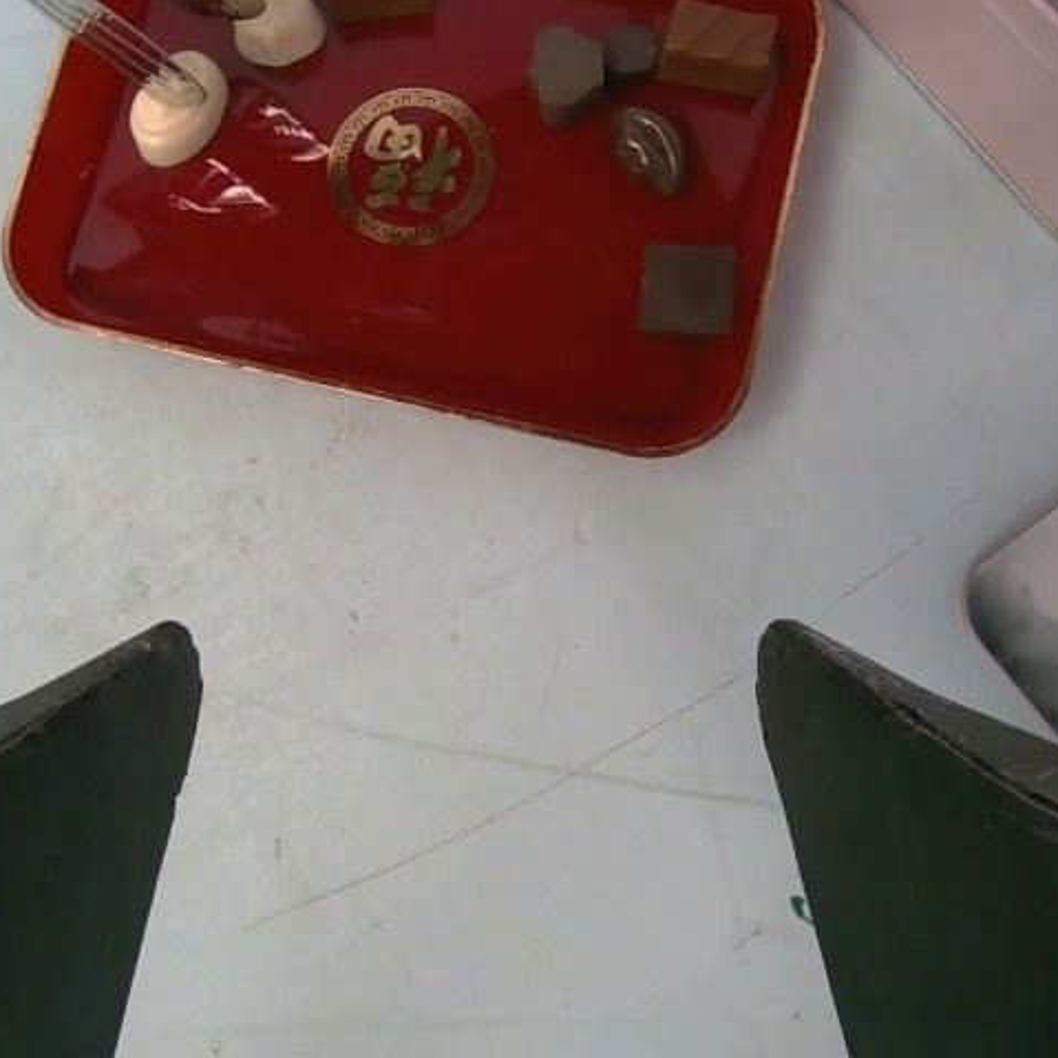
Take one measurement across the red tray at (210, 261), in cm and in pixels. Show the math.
Real span ≈ 24.2 cm
Opposite edges: (56, 78), (779, 238)
Span in the image = √((779 - 56)² + (238 - 78)²) = 740 px
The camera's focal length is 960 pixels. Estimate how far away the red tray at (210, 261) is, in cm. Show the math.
Depth = focal length × real span / span in the image = 960 × 24.2 / 740 = 31.4 cm
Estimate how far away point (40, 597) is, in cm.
31.2
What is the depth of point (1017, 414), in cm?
29.4
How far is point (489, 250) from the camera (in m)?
0.31
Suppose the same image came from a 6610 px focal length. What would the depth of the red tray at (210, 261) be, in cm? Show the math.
Depth = focal length × real span / span in the image = 6610 × 24.2 / 740 = 216.2 cm
